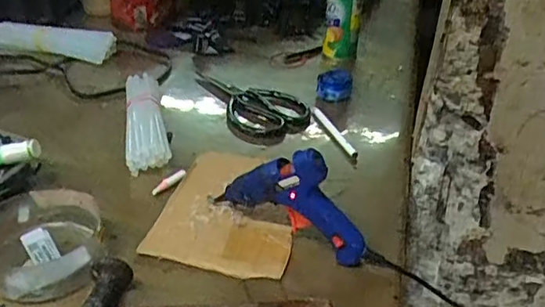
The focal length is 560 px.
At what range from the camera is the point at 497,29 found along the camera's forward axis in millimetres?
437

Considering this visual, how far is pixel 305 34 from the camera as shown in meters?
0.948

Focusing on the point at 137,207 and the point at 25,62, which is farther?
the point at 25,62

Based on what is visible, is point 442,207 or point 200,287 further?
point 442,207

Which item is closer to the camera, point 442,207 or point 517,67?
point 517,67

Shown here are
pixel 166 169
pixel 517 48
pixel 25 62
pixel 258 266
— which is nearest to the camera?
pixel 517 48

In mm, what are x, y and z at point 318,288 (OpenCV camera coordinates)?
(38, 112, 464)

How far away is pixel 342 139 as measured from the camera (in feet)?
2.132

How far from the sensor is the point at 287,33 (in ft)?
3.222

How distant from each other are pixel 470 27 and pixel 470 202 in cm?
17.3

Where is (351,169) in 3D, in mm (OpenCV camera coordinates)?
(85, 17, 606)

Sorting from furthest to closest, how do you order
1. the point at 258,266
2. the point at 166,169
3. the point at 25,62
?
1. the point at 25,62
2. the point at 166,169
3. the point at 258,266

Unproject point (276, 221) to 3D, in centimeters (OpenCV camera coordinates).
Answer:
(0.3, 6.5, 53.3)

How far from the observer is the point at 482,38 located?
1.464 ft

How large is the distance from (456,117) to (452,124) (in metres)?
0.013

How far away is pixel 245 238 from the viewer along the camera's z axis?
19.83 inches

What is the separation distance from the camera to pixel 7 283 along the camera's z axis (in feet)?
1.463

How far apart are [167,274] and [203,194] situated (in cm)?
10.3

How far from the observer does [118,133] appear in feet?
2.082

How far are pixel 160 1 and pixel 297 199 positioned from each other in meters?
0.563

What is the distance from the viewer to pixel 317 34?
0.929 meters

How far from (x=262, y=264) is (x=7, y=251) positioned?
0.216 m

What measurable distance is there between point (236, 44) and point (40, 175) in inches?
16.84
